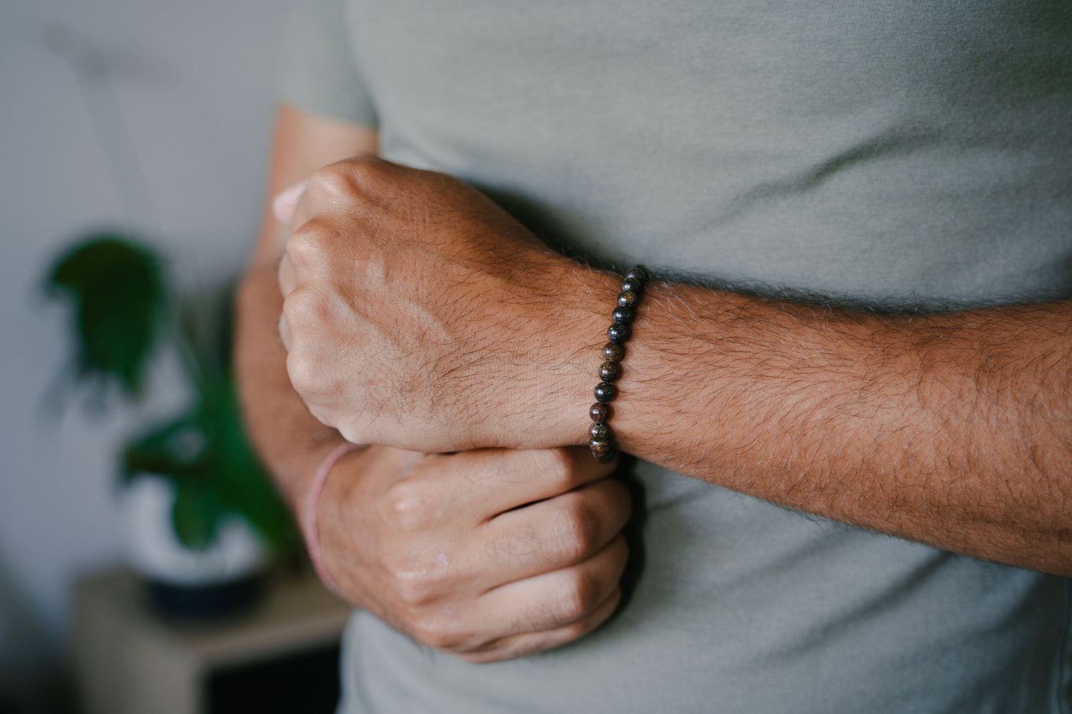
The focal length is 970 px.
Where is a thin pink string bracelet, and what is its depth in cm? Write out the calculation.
Position in the image: (312, 514)
Opposite edges: (324, 586), (332, 449)
Size in pixels = √((332 − 324)² + (586 − 449)²) = 137 px
Actual size ≈ 5.4 cm
Depth = focal length × actual size ÷ size in pixels = 970 × 5.4 ÷ 137 = 38.2 cm
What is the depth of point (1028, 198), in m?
0.312
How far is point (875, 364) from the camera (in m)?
0.278
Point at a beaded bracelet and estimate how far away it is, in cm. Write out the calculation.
Position in the image: (612, 363)
Opposite edges: (597, 460), (633, 267)
Size in pixels = √((633 − 597)² + (460 − 267)²) = 196 px
Actual size ≈ 6.0 cm
Depth = focal length × actual size ÷ size in pixels = 970 × 6.0 ÷ 196 = 29.7 cm
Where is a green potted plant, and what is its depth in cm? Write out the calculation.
Position in the image: (187, 451)
Opposite edges: (106, 233), (235, 606)
Size in pixels = √((235 − 106)² + (606 − 233)²) = 395 px
Actual size ≈ 31.9 cm
Depth = focal length × actual size ÷ size in pixels = 970 × 31.9 ÷ 395 = 78.3 cm
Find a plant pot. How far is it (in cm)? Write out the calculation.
Position in the image: (185, 565)
Opposite edges: (122, 505), (252, 603)
Size in pixels = √((252 − 122)² + (603 − 505)²) = 163 px
Actual size ≈ 13.1 cm
Depth = focal length × actual size ÷ size in pixels = 970 × 13.1 ÷ 163 = 78.0 cm
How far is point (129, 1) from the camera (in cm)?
85.8
